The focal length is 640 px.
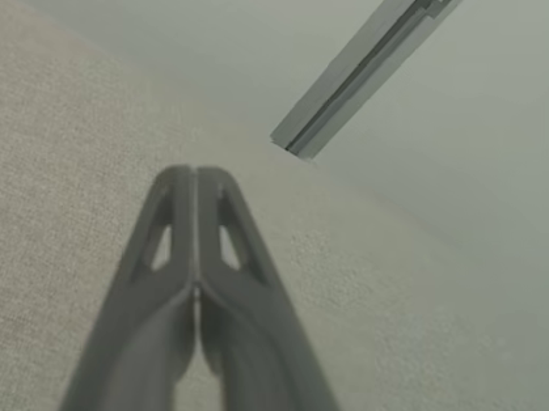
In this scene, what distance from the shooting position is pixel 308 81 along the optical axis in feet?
2.483

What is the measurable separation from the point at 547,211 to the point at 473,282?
1.504 ft

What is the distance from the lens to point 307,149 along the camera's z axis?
82.5 centimetres

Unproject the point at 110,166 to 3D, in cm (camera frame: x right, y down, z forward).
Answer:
(-7.9, -1.8, 30.2)

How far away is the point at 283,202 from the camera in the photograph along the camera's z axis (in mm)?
391

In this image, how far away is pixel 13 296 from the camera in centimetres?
21.6

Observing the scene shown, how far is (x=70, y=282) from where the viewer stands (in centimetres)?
23.5

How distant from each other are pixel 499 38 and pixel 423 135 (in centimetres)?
14.6

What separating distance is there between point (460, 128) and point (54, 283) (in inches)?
26.46

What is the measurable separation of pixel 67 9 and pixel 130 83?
0.350 m

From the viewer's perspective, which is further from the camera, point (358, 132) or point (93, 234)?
point (358, 132)

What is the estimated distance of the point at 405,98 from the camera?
78.6cm

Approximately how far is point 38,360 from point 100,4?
558 millimetres

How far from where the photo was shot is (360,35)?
2.395 ft

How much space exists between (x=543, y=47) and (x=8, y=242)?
69.4cm

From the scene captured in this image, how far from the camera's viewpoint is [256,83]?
0.752 meters

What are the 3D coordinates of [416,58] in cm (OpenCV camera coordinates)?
(16.6, -17.3, 75.5)

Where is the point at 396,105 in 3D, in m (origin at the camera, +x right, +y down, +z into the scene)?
(0.148, -0.123, 0.790)

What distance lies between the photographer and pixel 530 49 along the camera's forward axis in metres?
0.754
